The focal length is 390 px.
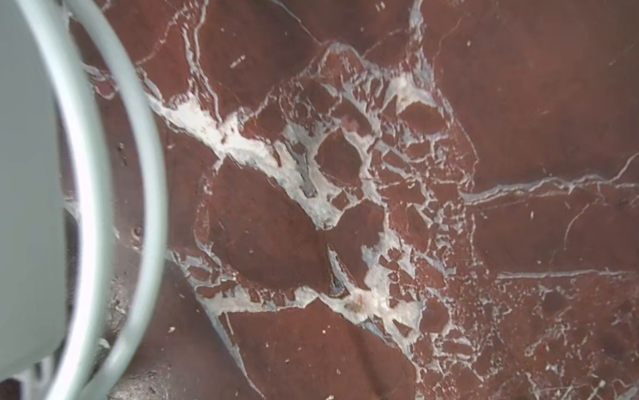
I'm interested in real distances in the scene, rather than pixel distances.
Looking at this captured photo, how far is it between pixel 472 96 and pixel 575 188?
0.07 metres

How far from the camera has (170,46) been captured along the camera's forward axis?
0.19 m

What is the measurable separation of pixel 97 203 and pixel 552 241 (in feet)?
0.66

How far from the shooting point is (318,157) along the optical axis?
0.636 feet

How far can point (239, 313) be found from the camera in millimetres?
191

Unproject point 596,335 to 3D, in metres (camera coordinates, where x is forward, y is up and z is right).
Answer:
(0.194, -0.067, 0.145)

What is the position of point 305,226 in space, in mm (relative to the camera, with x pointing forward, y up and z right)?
(193, -13, -6)

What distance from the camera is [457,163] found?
0.639ft

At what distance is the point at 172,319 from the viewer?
0.626ft

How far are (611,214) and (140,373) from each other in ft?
0.82

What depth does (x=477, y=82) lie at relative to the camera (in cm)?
19.6

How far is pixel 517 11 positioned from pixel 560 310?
143 millimetres

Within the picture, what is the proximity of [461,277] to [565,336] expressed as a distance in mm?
63

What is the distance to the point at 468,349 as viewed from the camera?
0.633 ft

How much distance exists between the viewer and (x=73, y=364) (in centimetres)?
8.3

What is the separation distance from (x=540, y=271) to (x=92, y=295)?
0.20 meters

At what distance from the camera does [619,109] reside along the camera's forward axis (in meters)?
0.20

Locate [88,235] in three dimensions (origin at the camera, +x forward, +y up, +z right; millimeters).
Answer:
(85, -7, -49)
